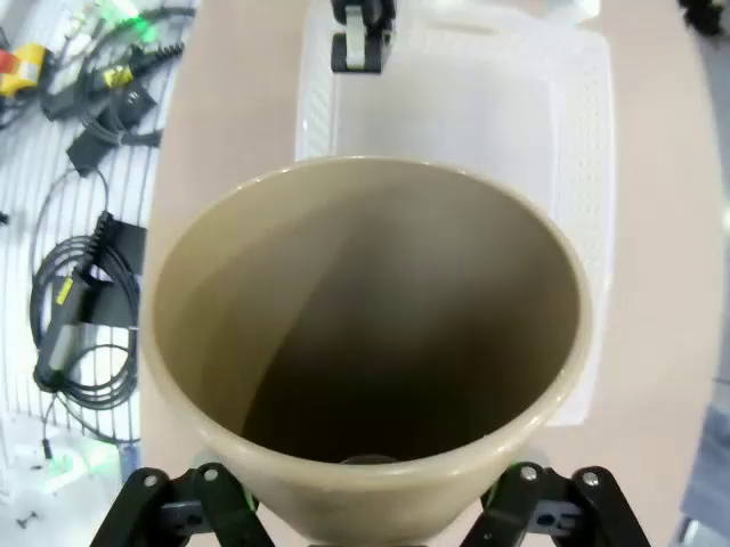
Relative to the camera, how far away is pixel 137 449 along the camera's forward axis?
47.5cm

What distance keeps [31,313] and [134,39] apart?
0.424m

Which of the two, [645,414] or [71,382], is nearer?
[645,414]

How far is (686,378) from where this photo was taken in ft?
1.108

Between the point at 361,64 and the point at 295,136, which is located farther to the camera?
the point at 295,136

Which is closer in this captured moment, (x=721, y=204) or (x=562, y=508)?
(x=562, y=508)

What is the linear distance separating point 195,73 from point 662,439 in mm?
597

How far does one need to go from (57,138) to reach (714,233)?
2.877ft

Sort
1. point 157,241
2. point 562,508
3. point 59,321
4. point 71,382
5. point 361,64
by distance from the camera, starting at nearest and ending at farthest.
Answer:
point 562,508, point 361,64, point 157,241, point 59,321, point 71,382

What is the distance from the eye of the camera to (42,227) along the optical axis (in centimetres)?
47.5

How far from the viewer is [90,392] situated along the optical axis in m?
0.475

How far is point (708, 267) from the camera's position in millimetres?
338

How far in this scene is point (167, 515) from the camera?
0.084 metres

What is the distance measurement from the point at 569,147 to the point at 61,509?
717mm

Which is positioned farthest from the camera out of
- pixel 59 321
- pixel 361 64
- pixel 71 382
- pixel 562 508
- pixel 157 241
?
pixel 71 382

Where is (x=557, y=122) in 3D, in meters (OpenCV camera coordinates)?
(0.177, -0.156, 0.338)

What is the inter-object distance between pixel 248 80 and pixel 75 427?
20.56 inches

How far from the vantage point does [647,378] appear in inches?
13.29

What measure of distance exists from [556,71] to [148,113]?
490mm

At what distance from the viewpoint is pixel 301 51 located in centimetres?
33.6

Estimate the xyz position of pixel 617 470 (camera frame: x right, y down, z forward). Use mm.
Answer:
(253, 183, 338)

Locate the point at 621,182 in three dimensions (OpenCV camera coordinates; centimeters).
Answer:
(24.4, -10.2, 33.8)

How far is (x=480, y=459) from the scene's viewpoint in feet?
0.189
